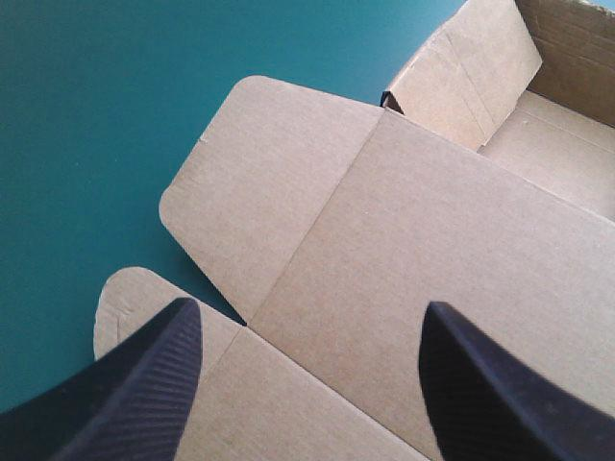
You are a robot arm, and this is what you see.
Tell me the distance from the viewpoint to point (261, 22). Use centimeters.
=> Its depth is about 52.1 centimeters.
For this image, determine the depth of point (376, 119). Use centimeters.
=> About 30.6 centimeters from the camera.
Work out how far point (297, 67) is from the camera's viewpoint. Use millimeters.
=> Roughly 489 millimeters.
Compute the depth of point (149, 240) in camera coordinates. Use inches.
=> That's 15.2 inches.
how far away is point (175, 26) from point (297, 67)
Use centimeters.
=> Roughly 14.2 centimeters in a straight line.
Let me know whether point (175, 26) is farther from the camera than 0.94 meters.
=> Nope.
